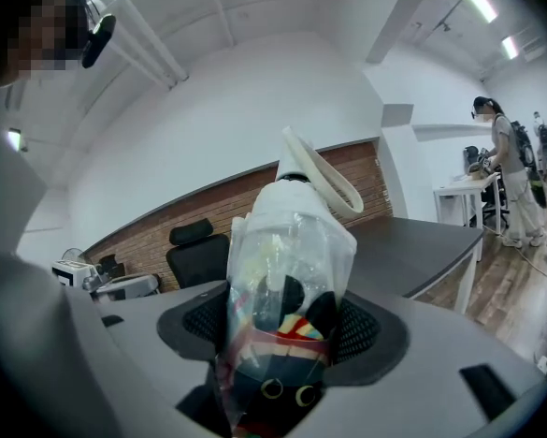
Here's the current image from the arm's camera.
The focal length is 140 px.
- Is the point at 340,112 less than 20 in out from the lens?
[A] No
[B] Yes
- [A] No
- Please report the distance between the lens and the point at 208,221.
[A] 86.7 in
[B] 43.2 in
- [B] 43.2 in
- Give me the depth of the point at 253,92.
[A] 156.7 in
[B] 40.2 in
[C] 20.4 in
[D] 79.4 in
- [B] 40.2 in
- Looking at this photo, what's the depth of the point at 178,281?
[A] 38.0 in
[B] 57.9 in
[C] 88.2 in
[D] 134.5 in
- [A] 38.0 in
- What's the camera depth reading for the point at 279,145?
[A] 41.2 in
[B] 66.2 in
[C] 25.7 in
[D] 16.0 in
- [A] 41.2 in
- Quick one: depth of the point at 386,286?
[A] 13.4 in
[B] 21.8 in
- [A] 13.4 in
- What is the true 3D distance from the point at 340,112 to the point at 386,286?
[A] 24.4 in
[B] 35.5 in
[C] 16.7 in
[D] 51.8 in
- [D] 51.8 in
